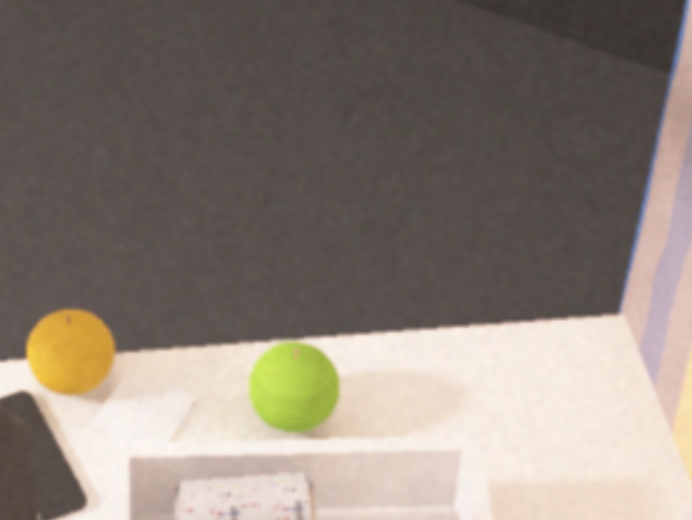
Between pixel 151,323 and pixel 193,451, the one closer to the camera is pixel 193,451.
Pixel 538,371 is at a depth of 1.60 meters.
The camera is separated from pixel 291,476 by 1.39 meters.
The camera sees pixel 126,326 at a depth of 2.96 meters.
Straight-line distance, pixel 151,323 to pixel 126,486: 1.60 meters.
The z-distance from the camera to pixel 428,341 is 1.63 meters.
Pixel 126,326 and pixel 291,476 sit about 1.61 meters from each other.
